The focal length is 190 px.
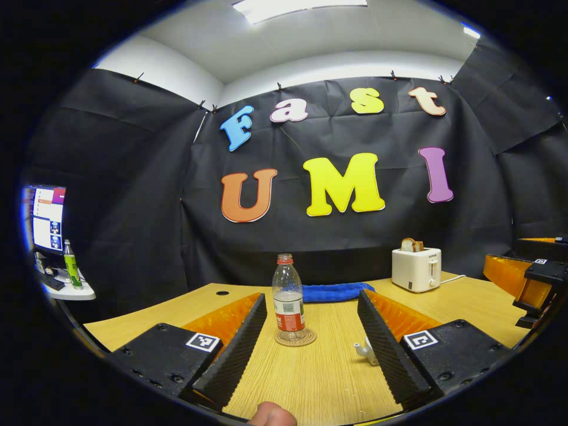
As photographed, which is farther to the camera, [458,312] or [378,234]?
[378,234]

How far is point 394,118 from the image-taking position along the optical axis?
2.451ft

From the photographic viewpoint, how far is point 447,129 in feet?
2.01

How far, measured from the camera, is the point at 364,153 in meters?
0.77

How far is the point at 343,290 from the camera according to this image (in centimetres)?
58.1

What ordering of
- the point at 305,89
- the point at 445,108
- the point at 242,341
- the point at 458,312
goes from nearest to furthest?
the point at 242,341
the point at 458,312
the point at 445,108
the point at 305,89

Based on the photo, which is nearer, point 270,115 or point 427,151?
point 427,151

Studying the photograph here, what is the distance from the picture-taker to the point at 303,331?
0.32 meters

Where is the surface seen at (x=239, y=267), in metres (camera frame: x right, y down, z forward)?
(-0.209, 0.274, 0.813)

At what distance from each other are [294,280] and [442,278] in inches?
24.17

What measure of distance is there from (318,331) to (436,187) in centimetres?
80.4

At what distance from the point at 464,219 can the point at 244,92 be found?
1.76 m

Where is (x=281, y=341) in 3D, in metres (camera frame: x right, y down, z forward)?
(-0.018, 0.294, 0.301)

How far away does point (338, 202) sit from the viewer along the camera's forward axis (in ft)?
2.50

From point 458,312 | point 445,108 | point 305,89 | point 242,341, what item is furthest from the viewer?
point 305,89

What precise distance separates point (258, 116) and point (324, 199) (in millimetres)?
721

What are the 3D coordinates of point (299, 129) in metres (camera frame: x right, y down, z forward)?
(0.063, -0.493, 0.893)

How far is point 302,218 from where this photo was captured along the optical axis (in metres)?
0.79

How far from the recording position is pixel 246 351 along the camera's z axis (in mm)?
82

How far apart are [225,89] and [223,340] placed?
1923 mm

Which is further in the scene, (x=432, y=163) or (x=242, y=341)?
(x=432, y=163)

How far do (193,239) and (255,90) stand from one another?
1279 mm

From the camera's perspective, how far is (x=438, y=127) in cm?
64.4
